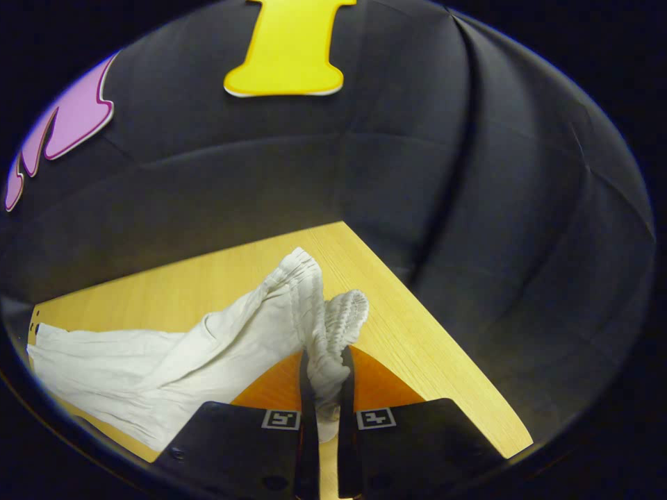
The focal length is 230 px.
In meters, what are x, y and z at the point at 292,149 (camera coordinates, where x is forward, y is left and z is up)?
(0.319, 0.063, 0.183)

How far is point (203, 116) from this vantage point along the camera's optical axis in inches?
8.19

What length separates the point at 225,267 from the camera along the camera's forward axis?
41.7cm

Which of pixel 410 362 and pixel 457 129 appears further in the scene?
pixel 457 129

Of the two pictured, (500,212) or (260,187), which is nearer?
(260,187)

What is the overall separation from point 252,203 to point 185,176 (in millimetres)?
137

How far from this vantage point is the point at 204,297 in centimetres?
34.7

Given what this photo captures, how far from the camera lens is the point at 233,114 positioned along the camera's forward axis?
0.229 metres

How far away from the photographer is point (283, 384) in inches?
3.29

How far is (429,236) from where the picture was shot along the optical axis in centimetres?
57.4

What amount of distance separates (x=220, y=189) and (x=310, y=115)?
7.74 inches

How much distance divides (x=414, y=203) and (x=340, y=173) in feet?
0.817

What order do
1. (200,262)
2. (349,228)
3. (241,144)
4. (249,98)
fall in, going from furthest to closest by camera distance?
(349,228) → (200,262) → (241,144) → (249,98)

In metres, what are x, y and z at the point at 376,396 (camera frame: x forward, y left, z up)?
(0.072, -0.019, -0.069)

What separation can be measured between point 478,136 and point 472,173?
12.4cm

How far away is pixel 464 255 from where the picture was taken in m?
0.511

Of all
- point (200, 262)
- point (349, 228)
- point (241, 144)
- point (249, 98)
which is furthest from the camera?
point (349, 228)

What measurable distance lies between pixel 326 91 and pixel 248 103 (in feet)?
0.385

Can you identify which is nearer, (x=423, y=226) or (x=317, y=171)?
(x=317, y=171)

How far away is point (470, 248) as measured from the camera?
499 mm

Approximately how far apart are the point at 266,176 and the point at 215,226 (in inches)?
5.78

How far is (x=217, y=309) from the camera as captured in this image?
12.90 inches

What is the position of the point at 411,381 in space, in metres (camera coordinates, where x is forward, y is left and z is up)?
(0.232, -0.106, -0.196)
